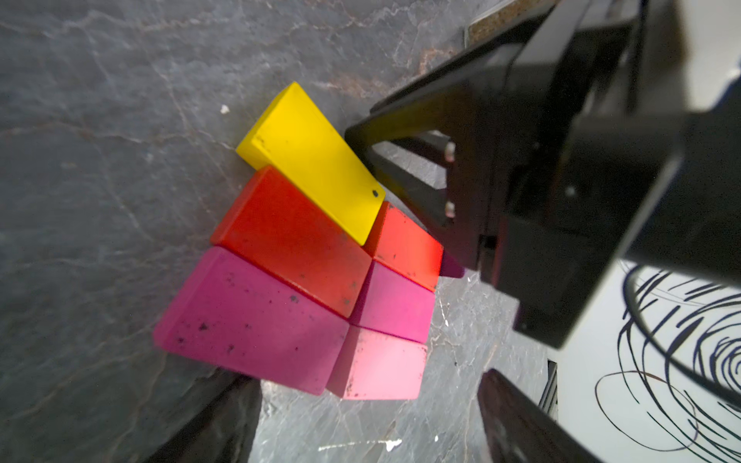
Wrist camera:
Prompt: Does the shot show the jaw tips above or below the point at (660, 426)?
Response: The jaw tips appear above the point at (660, 426) in the shot.

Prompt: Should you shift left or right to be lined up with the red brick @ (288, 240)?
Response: left

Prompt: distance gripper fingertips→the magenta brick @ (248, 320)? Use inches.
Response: About 1.9 inches.

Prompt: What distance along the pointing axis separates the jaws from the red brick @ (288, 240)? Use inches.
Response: Approximately 0.7 inches.

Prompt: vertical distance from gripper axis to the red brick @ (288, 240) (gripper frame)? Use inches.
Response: Go 1.8 inches up.

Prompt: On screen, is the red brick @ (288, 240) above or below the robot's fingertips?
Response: The red brick @ (288, 240) appears above the robot's fingertips in the camera image.

